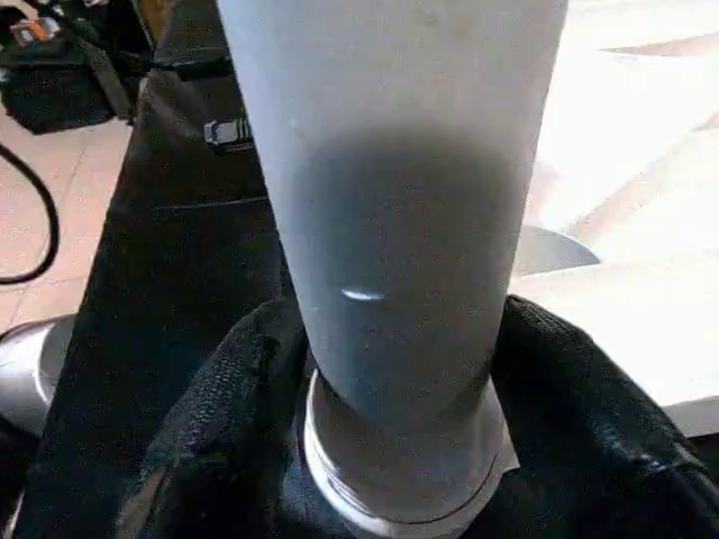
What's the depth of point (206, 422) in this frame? 6.7 cm
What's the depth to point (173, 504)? 5.8 cm
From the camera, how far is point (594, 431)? 6.6 cm
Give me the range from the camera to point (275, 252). 26.4 cm
